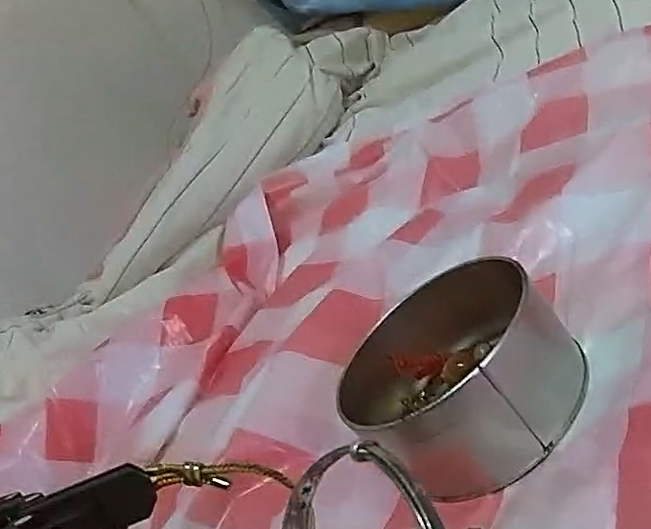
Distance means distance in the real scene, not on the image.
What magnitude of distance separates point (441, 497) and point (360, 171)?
420 millimetres

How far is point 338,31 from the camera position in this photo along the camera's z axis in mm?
1020

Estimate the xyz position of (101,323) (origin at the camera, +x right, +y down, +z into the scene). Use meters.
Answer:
(-0.260, 0.055, 0.648)

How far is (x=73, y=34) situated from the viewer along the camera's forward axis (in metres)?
1.106

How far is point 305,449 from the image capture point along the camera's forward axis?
291 millimetres

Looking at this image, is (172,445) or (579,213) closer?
(579,213)

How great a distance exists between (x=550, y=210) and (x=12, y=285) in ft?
2.941

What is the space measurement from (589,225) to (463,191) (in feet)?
0.578

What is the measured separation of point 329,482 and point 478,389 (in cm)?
11.2

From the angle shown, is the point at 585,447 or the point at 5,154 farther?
the point at 5,154

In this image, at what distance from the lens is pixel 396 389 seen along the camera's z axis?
0.896 feet

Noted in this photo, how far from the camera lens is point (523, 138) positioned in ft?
1.458

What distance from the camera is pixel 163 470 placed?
201 mm

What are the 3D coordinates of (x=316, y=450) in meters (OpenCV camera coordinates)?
(-0.006, 0.094, 0.291)

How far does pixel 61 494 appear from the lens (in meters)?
0.182

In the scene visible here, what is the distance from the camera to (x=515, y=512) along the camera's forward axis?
0.611ft

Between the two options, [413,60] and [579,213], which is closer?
[579,213]

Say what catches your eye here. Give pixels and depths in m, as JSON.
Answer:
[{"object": "tin", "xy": [470, 388], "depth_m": 0.194}]
